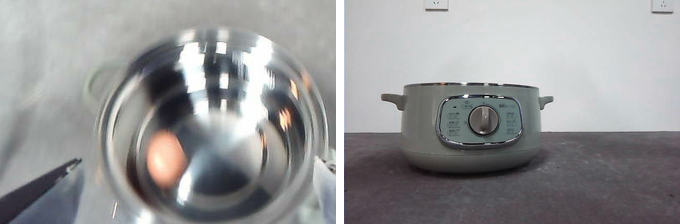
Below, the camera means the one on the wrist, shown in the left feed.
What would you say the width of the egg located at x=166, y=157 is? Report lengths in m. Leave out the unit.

0.051

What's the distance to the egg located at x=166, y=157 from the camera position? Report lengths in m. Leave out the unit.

0.440

